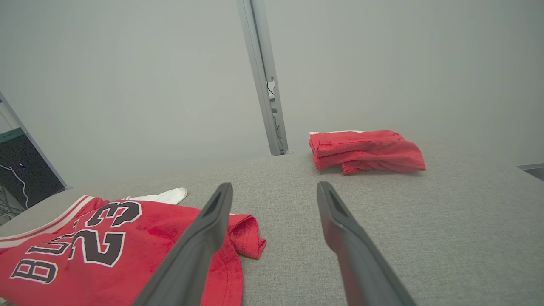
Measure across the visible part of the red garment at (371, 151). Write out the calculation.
Actual size ≈ 15.6 cm
Edges: (313, 154), (419, 150)
Size in the image = √((419 - 313)² + (154 - 150)²) = 106 px
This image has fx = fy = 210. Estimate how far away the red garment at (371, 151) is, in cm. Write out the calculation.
Distance from the camera = focal length × actual size / size in the image = 210 × 15.6 / 106 = 30.9 cm
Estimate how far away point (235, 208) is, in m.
0.304
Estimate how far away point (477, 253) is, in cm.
18.2
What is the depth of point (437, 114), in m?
0.663
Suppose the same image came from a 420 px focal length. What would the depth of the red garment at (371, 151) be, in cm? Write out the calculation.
Distance from the camera = focal length × actual size / size in the image = 420 × 15.6 / 106 = 61.8 cm
